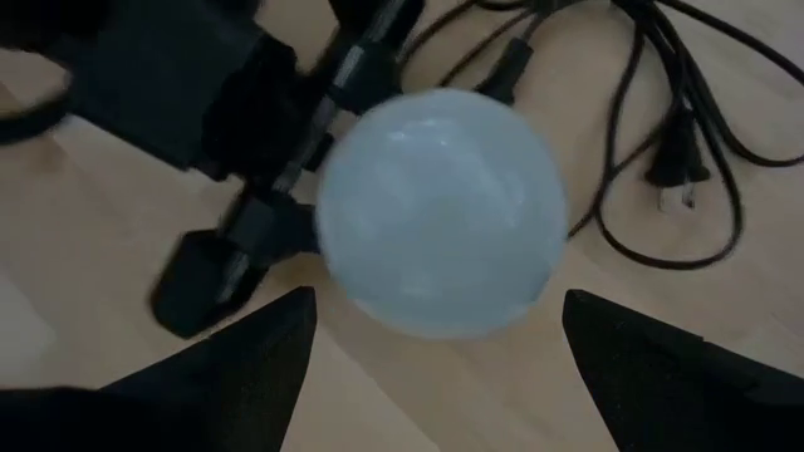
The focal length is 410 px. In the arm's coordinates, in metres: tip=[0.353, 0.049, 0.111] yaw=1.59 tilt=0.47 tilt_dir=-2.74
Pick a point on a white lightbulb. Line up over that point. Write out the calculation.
White lightbulb: pixel (470, 225)
Going straight down, the gripper lands at: (444, 297)
Offset right in the image ≈ 0.008 m
Offset up in the image ≈ 0.018 m
Image right, in the arm's axes = (cos(yaw), sin(yaw)) = (cos(1.59), sin(1.59)) = (-0.019, 1.000)
Image up, in the arm's axes = (-sin(yaw), cos(yaw)) = (-1.000, -0.019)
Move = offset right × image right + offset up × image up = 0.008 × (-0.019, 1.000) + 0.018 × (-1.000, -0.019) = (-0.018, 0.008) m
New position = tip + move = (0.353, 0.049) + (-0.018, 0.008) = (0.335, 0.057) m
Length of the move = √((-0.018)² + 0.008²) = 0.01970 m
Lined up already (within 0.02 m)? 0.01970 < 0.02, so yes
